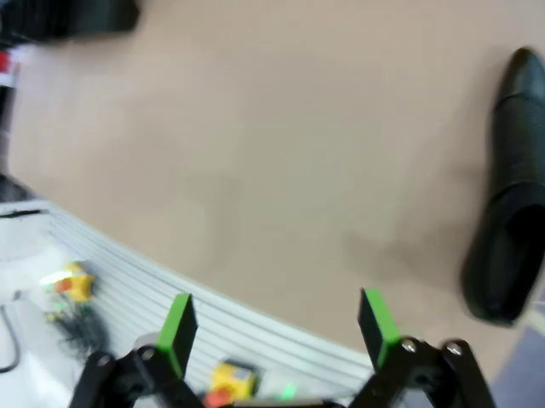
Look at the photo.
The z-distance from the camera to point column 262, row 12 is 339mm.
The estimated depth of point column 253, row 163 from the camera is 364mm.
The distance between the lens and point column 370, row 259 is 325mm.
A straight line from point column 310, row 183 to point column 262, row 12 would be 229mm long.
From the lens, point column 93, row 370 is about 77mm away.
